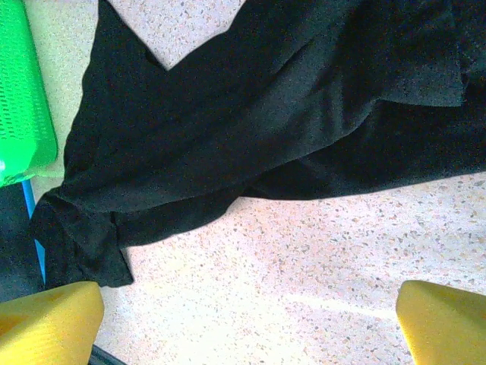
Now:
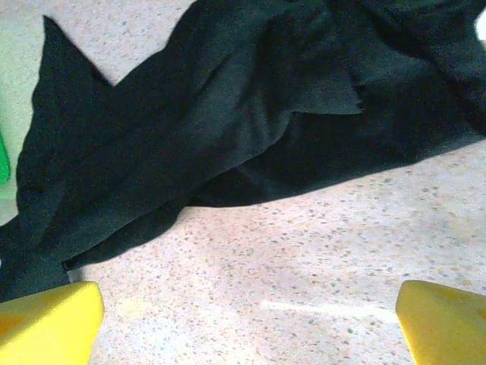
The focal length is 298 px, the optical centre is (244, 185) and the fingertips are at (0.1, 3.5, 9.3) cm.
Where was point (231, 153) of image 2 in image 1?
[299, 143]
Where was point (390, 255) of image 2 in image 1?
[474, 265]
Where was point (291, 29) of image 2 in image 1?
[395, 5]
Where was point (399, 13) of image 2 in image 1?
out of view
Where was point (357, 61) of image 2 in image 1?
[468, 46]
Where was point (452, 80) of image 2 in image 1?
out of view
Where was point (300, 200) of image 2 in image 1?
[369, 198]
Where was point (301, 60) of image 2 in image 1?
[401, 42]
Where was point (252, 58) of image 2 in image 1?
[337, 39]
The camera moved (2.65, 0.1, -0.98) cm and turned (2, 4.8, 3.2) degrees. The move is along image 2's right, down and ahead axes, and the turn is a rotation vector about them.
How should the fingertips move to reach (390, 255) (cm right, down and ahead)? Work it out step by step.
Match in image 1: (474, 265)
Lens distortion: small
Corrected for the turn = (474, 265) rotated by (-2, -4.8, -3.2) degrees = (442, 260)
Shift in x = 442 - 390 = 52 px
Pixels from centre = 442 - 244 = 198 px
Depth = (focal length * move right - pixels from centre * move ahead) / shift = (298 * 2.65 - 198 * (-0.98)) / 52 = (789.7 - (-194.04)) / 52 = 983.74 / 52 = 18.9 cm
Right of the camera = (x - centre x) * depth / focal length = (390 - 244) * 18.9 / 298 = 9.3 cm
Down from the camera = (y - centre y) * depth / focal length = (255 - 185) * 18.9 / 298 = 4.4 cm
From the fingertips = (right, down, depth) - fingertips = (9.3, 4.4, 18.9) - (0.1, 3.5, 9.3) = (9.2, 0.9, 9.6) cm
Is that point where the fingertips would close? no
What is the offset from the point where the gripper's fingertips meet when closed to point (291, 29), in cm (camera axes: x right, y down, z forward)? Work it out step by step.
Match in image 1: (395, 5)
Lens distortion: small
Corrected for the turn = (395, 5) rotated by (-2, -4.8, -3.2) degrees = (353, 18)
Shift in x = 353 - 291 = 62 px
Pixels from centre = 353 - 244 = 109 px
Depth = (focal length * move right - pixels from centre * move ahead) / shift = (298 * 2.65 - 109 * (-0.98)) / 62 = (789.7 - (-106.82)) / 62 = 896.52 / 62 = 14.5 cm
Right of the camera = (x - centre x) * depth / focal length = (291 - 244) * 14.5 / 298 = 2.3 cm
Down from the camera = (y - centre y) * depth / focal length = (29 - 185) * 14.5 / 298 = -7.6 cm
From the fingertips = (right, down, depth) - fingertips = (2.3, -7.6, 14.5) - (0.1, 3.5, 9.3) = (2.2, -11.1, 5.2) cm
Is that point where the fingertips would close? no
